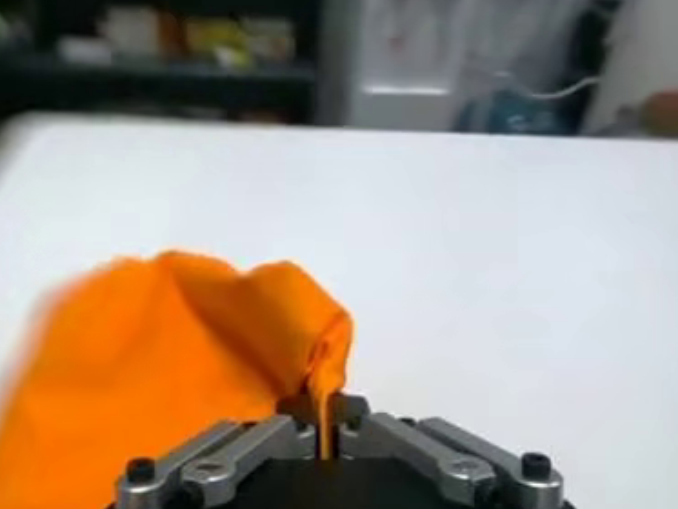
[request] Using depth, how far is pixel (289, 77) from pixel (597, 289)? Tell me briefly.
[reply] Pixel (289, 77) and pixel (597, 289) are 53.3 inches apart.
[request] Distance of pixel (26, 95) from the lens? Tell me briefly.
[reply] From the viewpoint of this photo, pixel (26, 95) is 68.9 inches away.
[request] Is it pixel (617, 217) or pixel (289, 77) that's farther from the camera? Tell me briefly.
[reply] Comparing pixel (617, 217) with pixel (289, 77), the object at greater depth is pixel (289, 77).
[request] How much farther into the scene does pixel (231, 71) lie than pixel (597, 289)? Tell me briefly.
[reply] Pixel (231, 71) is farther from the camera than pixel (597, 289) by 45.8 inches.
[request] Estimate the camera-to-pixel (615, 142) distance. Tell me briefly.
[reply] In camera coordinates, pixel (615, 142) has a depth of 26.5 inches.
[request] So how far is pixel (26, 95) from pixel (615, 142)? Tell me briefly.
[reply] Pixel (26, 95) and pixel (615, 142) sit about 66.5 inches from each other.
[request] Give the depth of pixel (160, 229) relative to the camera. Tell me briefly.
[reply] In camera coordinates, pixel (160, 229) has a depth of 18.0 inches.
